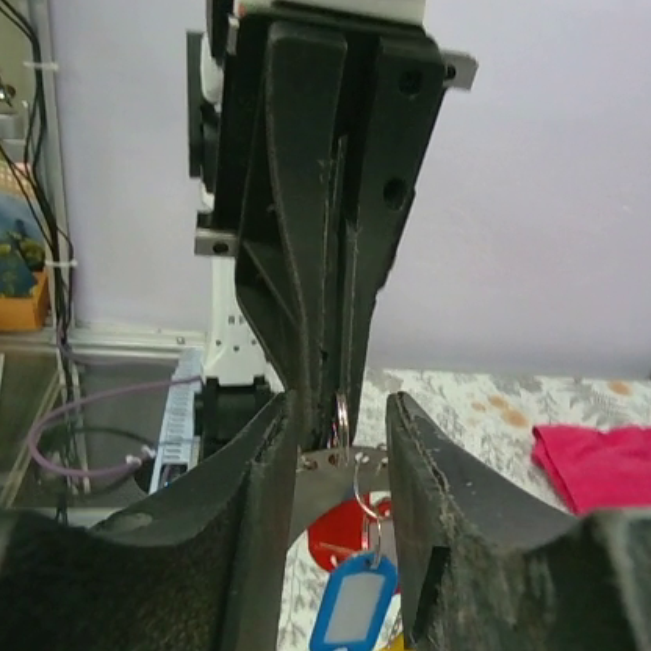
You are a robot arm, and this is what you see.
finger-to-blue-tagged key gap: 2.5 inches
